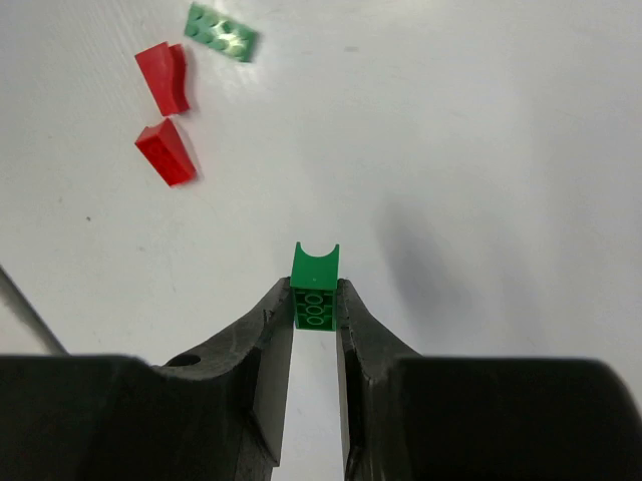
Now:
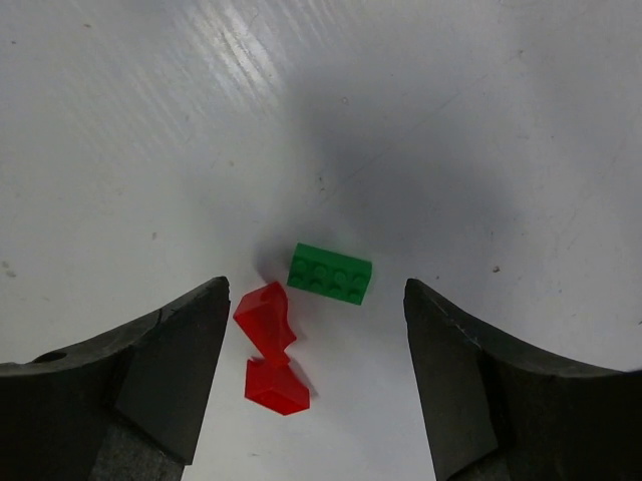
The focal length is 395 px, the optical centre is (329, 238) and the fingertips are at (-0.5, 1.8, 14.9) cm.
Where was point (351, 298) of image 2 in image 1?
[234, 53]
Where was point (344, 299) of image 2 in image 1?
[228, 54]
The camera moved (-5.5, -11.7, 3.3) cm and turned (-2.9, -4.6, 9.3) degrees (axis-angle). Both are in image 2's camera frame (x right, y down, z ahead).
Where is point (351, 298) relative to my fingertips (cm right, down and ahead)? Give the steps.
Match in image 1: (234, 53)
Lens distortion: small
With the camera's turn undone = (234, 53) rotated by (2.9, 4.6, -9.3) degrees = (235, 47)
Disparity in y = 47 - 298 = -251 px
Pixels from centre = 47 - 238 = -191 px
Depth = (focal length * move down - pixels from centre * move ahead) / disparity = (395 * (-11.7) - (-191) * 3.3) / (-251) = (-4621.5 - (-630.3)) / (-251) = -3991.2 / (-251) = 15.9 cm
Right of the camera = (x - centre x) * depth / focal length = (351 - 329) * 15.9 / 395 = 0.9 cm
Down from the camera = (y - centre y) * depth / focal length = (298 - 238) * 15.9 / 395 = 2.4 cm
Offset = (right, down, depth) - fingertips = (0.9, 2.4, 15.9) - (-0.5, 1.8, 14.9) = (1.4, 0.6, 1.0) cm
Between the fingers? maybe
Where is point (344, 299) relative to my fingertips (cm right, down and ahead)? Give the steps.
Match in image 1: (228, 54)
Lens distortion: small
With the camera's turn undone = (228, 54) rotated by (2.9, 4.6, -9.3) degrees = (229, 50)
Disparity in y = 50 - 299 = -249 px
Pixels from centre = 50 - 238 = -188 px
Depth = (focal length * move down - pixels from centre * move ahead) / disparity = (395 * (-11.7) - (-188) * 3.3) / (-249) = (-4621.5 - (-620.4)) / (-249) = -4001.1 / (-249) = 16.1 cm
Right of the camera = (x - centre x) * depth / focal length = (344 - 329) * 16.1 / 395 = 0.6 cm
Down from the camera = (y - centre y) * depth / focal length = (299 - 238) * 16.1 / 395 = 2.5 cm
Offset = (right, down, depth) - fingertips = (0.6, 2.5, 16.1) - (-0.5, 1.8, 14.9) = (1.1, 0.7, 1.2) cm
Between the fingers? maybe
